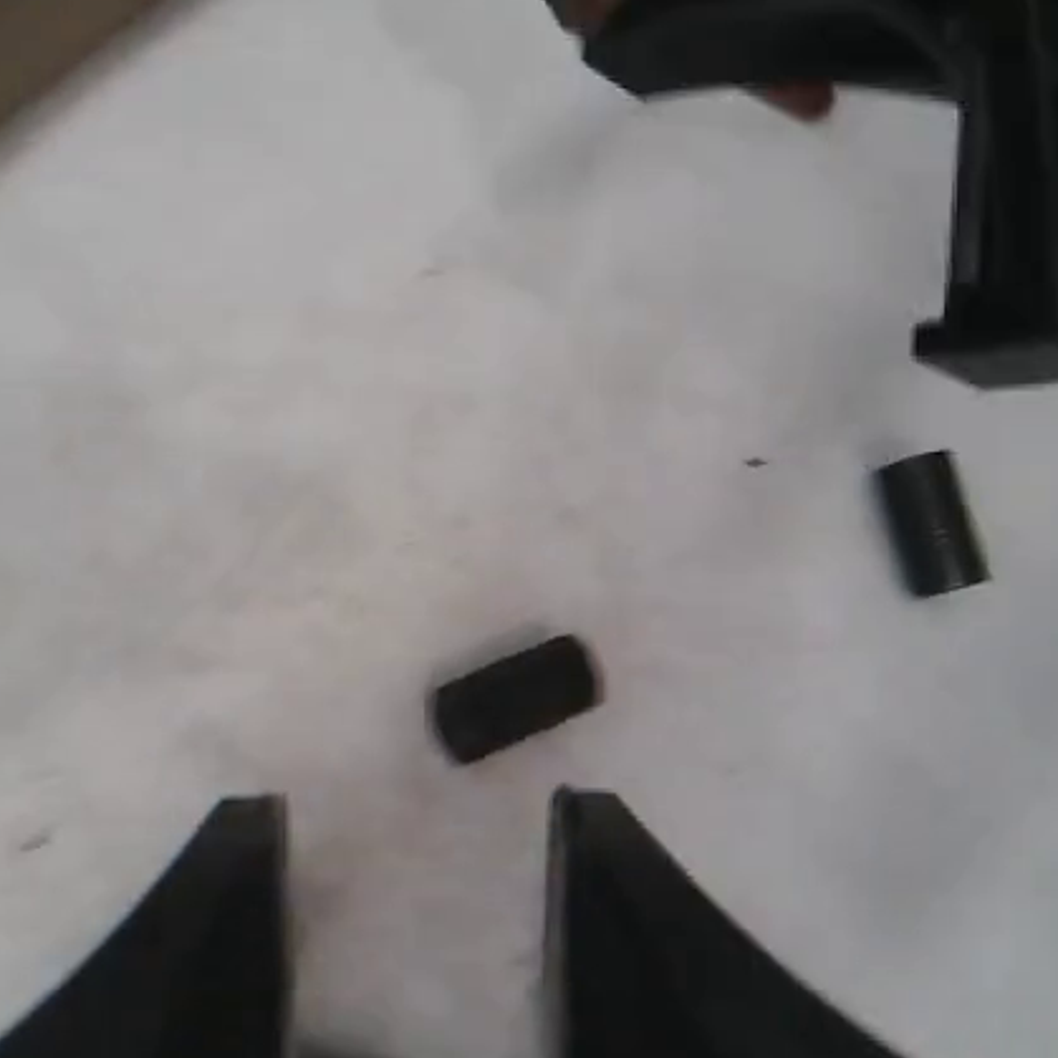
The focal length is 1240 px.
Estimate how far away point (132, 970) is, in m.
0.084
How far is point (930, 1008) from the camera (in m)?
0.300
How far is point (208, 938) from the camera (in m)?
0.088
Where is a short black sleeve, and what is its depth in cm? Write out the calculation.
Pixel: (513, 698)
Endpoints: (434, 734), (591, 663)
Span in the image = √((591 − 434)² + (734 − 663)²) = 172 px
Actual span ≈ 3.9 cm
Depth = focal length × actual span ÷ span in the image = 1240 × 3.9 ÷ 172 = 28.1 cm
